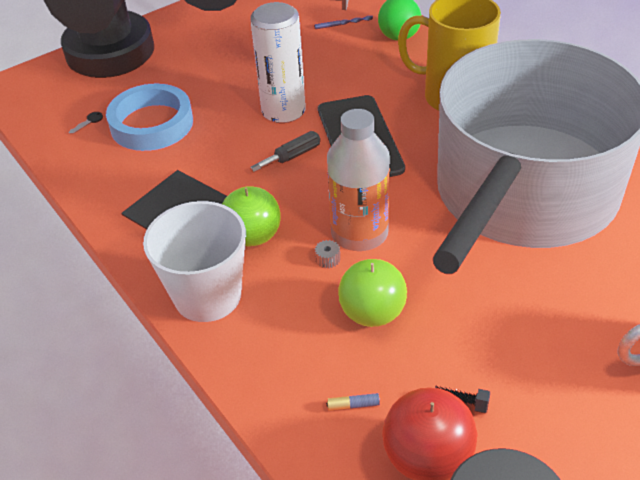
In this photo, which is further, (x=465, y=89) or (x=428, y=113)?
(x=428, y=113)

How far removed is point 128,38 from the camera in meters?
1.08

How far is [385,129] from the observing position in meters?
0.97

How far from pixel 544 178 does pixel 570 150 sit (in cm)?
18.4

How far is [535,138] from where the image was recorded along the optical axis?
37.41 inches

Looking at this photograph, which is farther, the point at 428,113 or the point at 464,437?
the point at 428,113

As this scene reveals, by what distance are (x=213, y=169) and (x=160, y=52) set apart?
25.9 cm

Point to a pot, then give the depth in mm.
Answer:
[539,122], 960 mm

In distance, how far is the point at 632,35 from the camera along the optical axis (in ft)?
7.54

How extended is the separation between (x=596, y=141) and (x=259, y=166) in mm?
372

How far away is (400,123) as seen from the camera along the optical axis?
0.99m

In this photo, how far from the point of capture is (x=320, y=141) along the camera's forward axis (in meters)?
0.97

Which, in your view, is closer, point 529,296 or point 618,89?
point 529,296

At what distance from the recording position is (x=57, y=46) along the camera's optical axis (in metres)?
2.40

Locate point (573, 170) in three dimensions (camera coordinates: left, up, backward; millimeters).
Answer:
(-230, 63, -762)

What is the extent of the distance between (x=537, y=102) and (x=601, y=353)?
1.055ft

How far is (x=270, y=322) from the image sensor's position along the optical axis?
788 mm

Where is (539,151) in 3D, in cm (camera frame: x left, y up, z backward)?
(-24.4, 9.8, -93.4)
